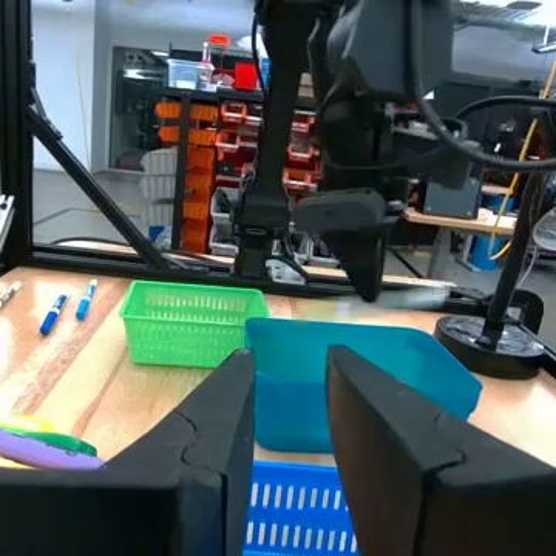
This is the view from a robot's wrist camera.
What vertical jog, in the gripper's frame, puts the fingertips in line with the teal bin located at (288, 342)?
Down 17.5cm.
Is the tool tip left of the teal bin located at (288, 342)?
Yes.
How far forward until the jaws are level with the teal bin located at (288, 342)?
About 34.6cm.
